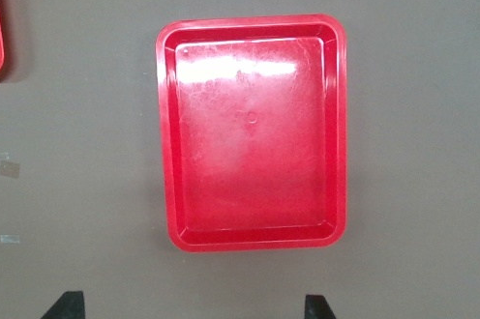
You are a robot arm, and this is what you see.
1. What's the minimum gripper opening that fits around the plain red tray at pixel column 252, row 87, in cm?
Looks like 26.2 cm.
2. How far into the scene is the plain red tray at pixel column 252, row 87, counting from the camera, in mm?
The camera is 554 mm from the plain red tray at pixel column 252, row 87.
